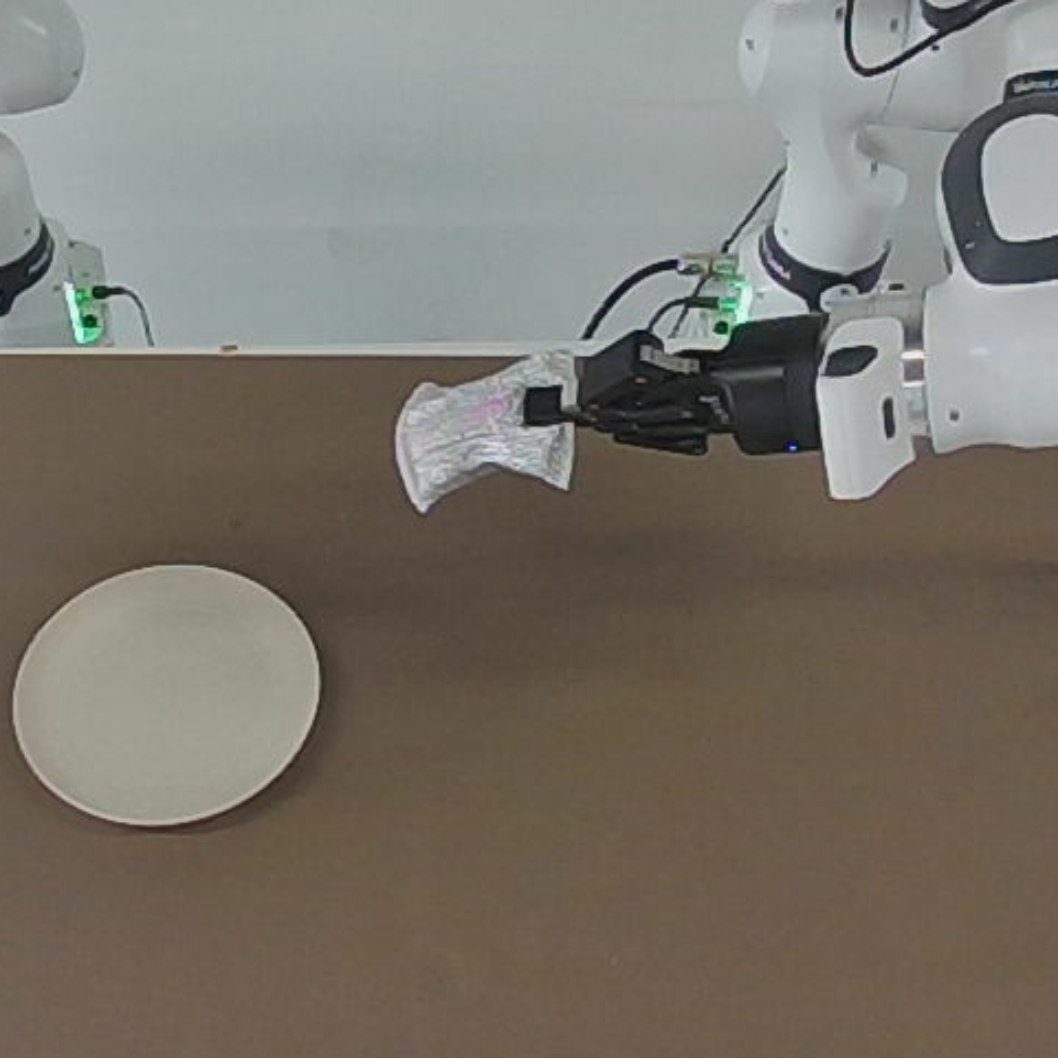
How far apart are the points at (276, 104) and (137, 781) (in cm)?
108.9
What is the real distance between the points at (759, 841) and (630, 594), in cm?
23.2
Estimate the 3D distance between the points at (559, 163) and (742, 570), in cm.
92.3
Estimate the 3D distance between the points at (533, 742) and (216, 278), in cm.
117.1
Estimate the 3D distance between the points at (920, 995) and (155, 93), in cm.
138.9
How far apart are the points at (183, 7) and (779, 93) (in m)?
0.807
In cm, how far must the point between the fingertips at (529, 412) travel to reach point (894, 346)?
22.4
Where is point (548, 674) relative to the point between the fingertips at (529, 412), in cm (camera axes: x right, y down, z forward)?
3.6, 16.8, 23.3
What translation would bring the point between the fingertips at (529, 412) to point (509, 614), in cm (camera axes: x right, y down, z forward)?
0.7, 12.2, 26.4
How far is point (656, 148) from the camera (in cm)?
182.1
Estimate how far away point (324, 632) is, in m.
1.062
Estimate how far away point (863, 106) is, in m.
1.146
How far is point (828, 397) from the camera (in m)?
0.649
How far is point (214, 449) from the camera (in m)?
1.178
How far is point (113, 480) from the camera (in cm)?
115.6
